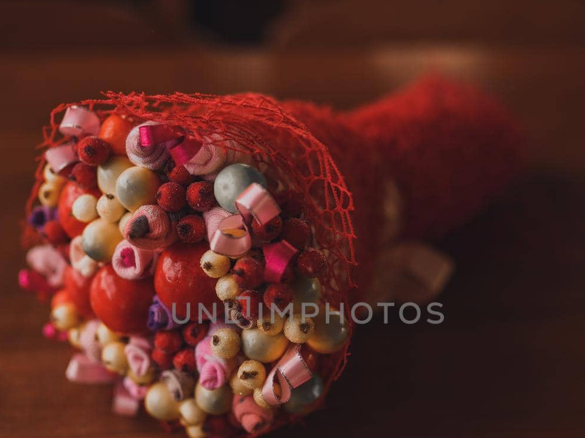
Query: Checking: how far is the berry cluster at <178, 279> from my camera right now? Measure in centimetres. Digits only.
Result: 48.1
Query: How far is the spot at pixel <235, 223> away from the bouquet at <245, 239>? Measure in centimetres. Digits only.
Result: 0.8
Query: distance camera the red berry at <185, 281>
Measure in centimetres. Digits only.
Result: 48.1
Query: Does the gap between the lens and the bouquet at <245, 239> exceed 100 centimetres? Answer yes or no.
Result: no
